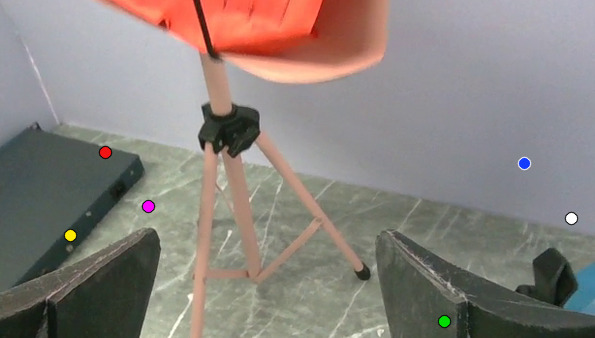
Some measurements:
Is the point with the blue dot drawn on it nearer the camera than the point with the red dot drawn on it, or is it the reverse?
point with the blue dot drawn on it

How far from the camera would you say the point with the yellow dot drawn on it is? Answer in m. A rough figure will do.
0.64

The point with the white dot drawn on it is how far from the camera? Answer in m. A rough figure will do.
0.64

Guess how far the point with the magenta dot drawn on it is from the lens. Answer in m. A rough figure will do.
0.72

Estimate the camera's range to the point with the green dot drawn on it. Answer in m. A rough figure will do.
0.09

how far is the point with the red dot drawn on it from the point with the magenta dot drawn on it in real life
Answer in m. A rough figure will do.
0.14

